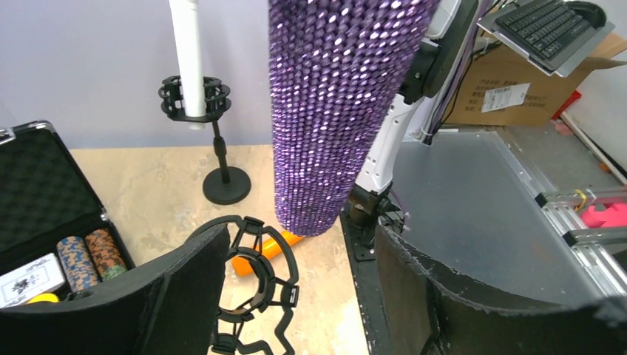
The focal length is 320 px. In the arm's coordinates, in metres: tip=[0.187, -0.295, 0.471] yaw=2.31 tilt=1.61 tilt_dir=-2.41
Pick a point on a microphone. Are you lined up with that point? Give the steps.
Microphone: pixel (344, 42)
Going straight down, the gripper lands at: (301, 232)
Error right in the image: about 0.009 m
Error up in the image: about -0.007 m (measured parallel to the ground, though from here the point appears above the landing spot)
Image right, in the arm's axes = (cos(yaw), sin(yaw)) = (cos(2.31), sin(2.31)) = (-0.674, 0.739)
Image up, in the arm's axes = (-sin(yaw), cos(yaw)) = (-0.739, -0.674)
Move = error right * image right + error up * image up = 0.009 * (-0.674, 0.739) + (-0.007) * (-0.739, -0.674) = (-0.001, 0.011) m
New position = tip + move = (0.187, -0.295) + (-0.001, 0.011) = (0.186, -0.284) m
Length of the move = sqrt((-0.001)^2 + 0.011^2) = 0.011 m
Lined up (within 0.02 m)? 0.011 < 0.02, so yes
